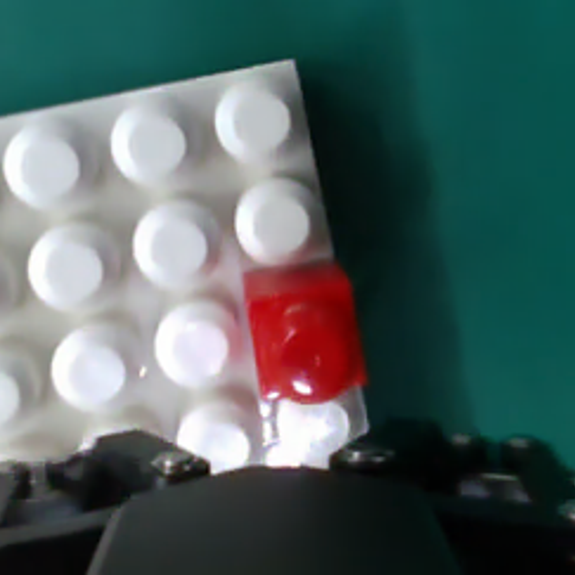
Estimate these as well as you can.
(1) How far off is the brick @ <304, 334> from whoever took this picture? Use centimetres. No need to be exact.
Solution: Looks like 31 cm.
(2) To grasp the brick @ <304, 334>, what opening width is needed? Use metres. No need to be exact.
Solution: I'd put it at 0.03 m.
